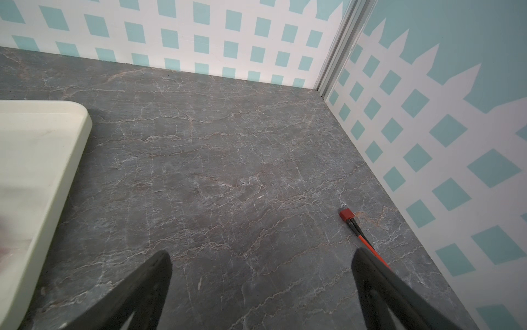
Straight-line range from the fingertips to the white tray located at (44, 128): 0.29 metres.
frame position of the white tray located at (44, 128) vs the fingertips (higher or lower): Higher.
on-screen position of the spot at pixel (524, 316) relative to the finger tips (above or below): Below.
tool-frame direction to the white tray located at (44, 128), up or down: Up.
